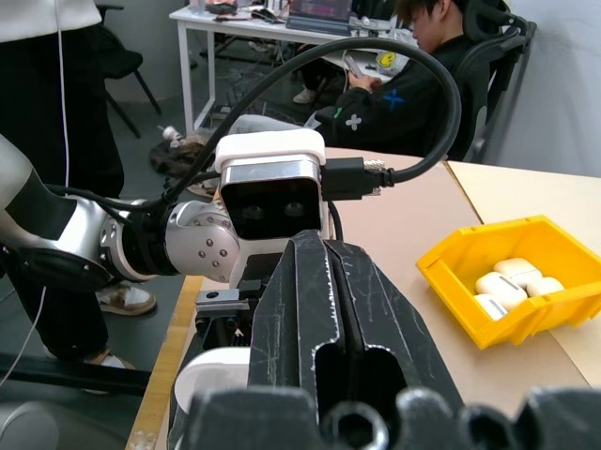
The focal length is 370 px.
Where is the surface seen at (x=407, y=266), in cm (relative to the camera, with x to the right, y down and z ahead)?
(14.0, 5.3, 46.3)

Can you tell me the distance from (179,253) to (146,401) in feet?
0.42

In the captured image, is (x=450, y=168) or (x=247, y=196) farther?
(x=450, y=168)

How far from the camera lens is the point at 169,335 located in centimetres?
34.8

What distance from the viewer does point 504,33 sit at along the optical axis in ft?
3.42

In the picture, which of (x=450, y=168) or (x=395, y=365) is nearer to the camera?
(x=395, y=365)

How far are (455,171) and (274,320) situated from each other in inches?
28.53

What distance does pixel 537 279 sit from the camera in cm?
45.2

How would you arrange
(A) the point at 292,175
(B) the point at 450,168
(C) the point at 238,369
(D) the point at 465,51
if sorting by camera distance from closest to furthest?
(C) the point at 238,369
(A) the point at 292,175
(B) the point at 450,168
(D) the point at 465,51

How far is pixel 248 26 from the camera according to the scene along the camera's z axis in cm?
171.6

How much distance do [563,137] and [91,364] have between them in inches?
55.02

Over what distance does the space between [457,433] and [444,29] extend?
128.4 cm

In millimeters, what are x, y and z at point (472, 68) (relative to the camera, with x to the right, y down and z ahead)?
(475, -418, 982)

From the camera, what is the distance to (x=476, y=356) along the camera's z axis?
365mm

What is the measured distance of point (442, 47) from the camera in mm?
1087

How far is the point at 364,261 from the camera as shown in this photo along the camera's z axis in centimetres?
7.8

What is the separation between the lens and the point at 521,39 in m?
1.02

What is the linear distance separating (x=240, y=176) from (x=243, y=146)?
0.054ft

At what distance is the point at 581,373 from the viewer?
367 millimetres

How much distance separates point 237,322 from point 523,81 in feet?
4.31

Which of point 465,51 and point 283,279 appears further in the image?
point 465,51

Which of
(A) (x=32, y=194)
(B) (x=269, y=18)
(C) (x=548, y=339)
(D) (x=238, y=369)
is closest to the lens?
(D) (x=238, y=369)

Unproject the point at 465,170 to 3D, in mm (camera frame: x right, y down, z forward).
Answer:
(331, -106, 717)
